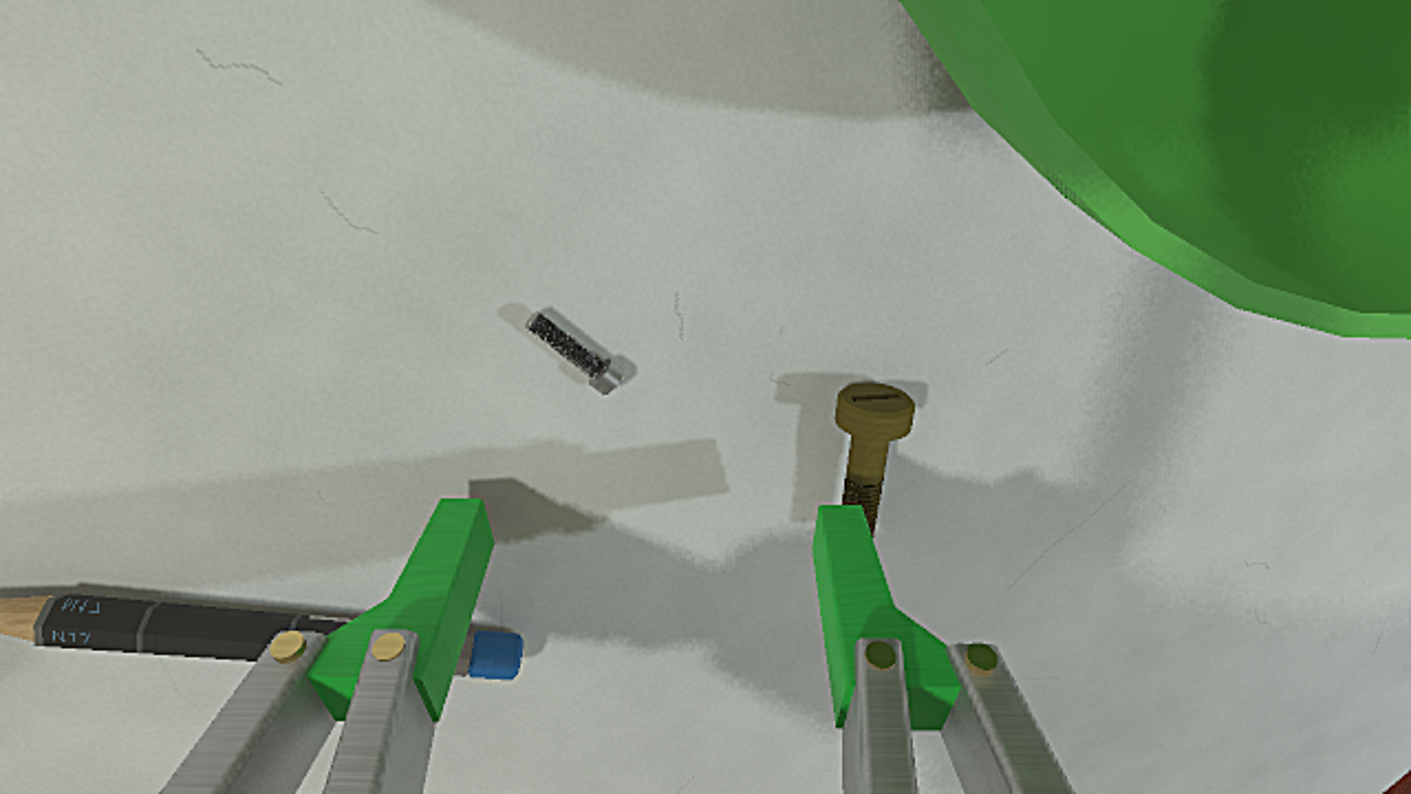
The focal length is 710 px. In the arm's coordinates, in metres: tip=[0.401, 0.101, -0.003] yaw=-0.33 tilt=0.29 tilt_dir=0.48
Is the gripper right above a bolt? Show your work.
Bolt: at (576, 353)
Where the gripper would land: (643, 486)
Gap right in the picture ≈ -0.011 m
Gap up in the picture ≈ 0.033 m
Picture right, in the arm's axes = (cos(yaw), sin(yaw)) = (cos(-0.33), sin(-0.33)) = (0.946, -0.324)
Picture up, in the arm's axes = (-sin(yaw), cos(yaw)) = (0.324, 0.946)
Move = gap right * picture right + gap up * picture up = -0.011 * (0.946, -0.324) + 0.033 * (0.324, 0.946) = (0.000, 0.035) m
New position = tip + move = (0.401, 0.101) + (0.000, 0.035) = (0.401, 0.136) m
Distance to move = sqrt(0.000^2 + 0.035^2) = 0.035 m
Lined up (within 0.02 m)? 0.035 >= 0.02, so no
